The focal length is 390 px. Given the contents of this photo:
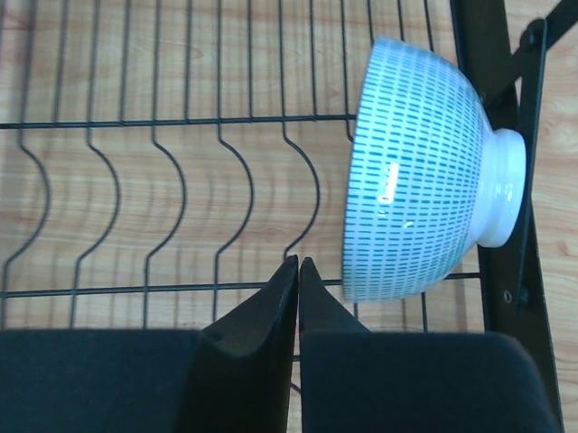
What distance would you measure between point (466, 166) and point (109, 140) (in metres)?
0.206

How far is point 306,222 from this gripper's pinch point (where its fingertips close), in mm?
81

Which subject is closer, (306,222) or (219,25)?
(306,222)

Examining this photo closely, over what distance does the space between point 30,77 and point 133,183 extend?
0.095 metres

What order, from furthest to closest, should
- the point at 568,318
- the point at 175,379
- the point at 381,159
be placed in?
1. the point at 568,318
2. the point at 381,159
3. the point at 175,379

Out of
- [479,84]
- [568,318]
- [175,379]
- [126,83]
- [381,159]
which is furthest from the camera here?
[126,83]

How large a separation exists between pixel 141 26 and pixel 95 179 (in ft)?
0.336

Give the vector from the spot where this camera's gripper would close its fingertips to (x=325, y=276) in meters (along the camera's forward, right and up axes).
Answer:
(0.074, 0.017, -0.016)

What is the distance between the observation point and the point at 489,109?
17.1cm

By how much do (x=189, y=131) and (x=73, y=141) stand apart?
69 mm

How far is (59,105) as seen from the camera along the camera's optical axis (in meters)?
0.244

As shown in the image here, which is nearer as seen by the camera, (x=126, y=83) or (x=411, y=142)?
(x=411, y=142)

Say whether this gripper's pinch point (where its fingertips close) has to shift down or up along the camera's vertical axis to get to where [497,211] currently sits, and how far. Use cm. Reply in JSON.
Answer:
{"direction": "up", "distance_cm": 2.0}

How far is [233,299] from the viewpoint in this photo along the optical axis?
22.3 centimetres

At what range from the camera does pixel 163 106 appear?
0.243 metres

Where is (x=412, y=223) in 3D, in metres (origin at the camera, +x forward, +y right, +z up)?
(0.123, 0.040, -0.002)

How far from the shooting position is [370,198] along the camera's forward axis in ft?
0.393

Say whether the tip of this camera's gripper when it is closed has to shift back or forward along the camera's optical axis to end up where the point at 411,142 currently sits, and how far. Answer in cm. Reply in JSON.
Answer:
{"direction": "back", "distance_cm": 3.1}

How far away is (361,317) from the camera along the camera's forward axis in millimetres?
219

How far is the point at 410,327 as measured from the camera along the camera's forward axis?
0.217 metres

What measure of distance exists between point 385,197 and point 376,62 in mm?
45

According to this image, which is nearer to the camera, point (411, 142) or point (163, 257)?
point (411, 142)

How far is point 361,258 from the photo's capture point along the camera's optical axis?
128 millimetres

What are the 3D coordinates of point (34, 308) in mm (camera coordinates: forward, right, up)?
(225, -141, -52)

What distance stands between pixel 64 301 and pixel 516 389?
0.245 metres

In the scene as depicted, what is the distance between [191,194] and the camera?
0.767ft

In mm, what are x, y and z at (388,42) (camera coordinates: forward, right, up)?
(134, 35, 62)
